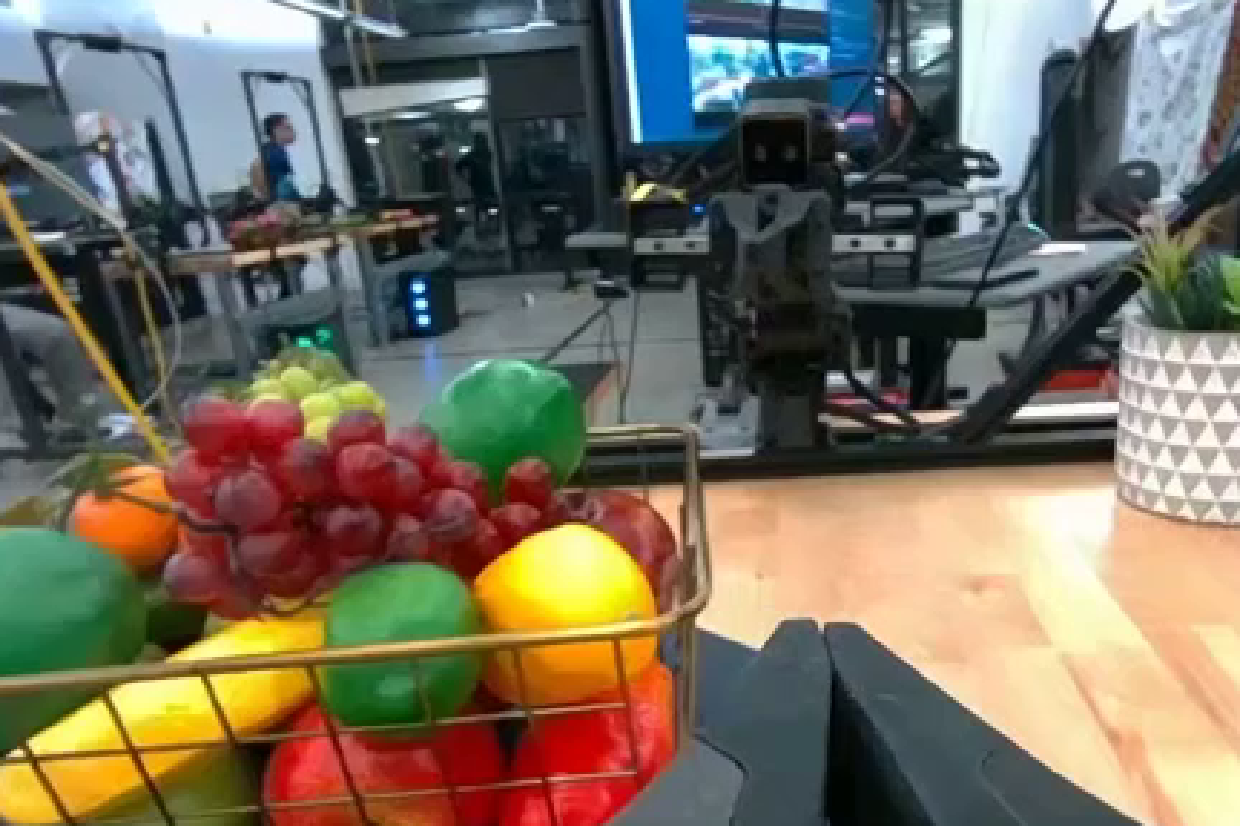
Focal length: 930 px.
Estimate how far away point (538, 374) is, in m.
0.397
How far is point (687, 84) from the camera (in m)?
1.421
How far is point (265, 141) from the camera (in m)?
5.005
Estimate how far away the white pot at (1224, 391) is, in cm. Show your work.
Real size ≈ 12.2 cm
Opposite edges: (1223, 523), (1229, 334)
Size in pixels = √((1229 − 1223)² + (523 − 334)²) = 189 px
Distance = focal length × real size ÷ size in pixels = 930 × 12.2 ÷ 189 = 60.0 cm
